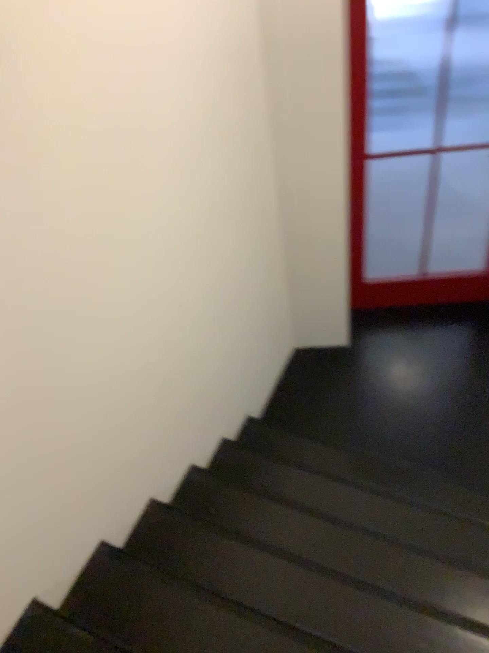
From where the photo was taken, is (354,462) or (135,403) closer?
(135,403)

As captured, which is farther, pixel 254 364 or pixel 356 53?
pixel 254 364

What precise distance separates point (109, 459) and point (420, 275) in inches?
110

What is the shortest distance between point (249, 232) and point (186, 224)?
2.10ft

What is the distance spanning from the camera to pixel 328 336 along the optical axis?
138 inches

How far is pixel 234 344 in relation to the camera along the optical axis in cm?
276

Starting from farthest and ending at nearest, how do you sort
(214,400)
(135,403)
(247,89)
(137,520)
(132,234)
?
(214,400), (247,89), (137,520), (135,403), (132,234)

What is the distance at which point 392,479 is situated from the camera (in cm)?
263

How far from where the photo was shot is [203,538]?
2072 millimetres

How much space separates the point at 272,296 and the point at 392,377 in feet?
3.02

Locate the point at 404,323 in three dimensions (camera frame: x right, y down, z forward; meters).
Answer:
(1.06, -0.01, 3.67)

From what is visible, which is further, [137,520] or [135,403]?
[137,520]

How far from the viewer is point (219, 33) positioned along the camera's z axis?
2027mm

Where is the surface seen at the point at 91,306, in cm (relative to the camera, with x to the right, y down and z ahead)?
(-47, -6, 167)

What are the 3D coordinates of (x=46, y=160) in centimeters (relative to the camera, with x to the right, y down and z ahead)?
(-50, -41, 138)

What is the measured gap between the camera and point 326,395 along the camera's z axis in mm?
3316

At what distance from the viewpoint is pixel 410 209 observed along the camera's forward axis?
4.31m

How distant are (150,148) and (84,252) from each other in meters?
0.44

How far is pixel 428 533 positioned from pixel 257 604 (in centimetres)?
83

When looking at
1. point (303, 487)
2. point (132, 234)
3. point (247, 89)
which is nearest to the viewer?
point (132, 234)

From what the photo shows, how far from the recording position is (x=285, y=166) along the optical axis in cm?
273

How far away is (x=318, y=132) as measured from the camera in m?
2.58

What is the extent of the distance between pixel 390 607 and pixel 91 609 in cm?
98
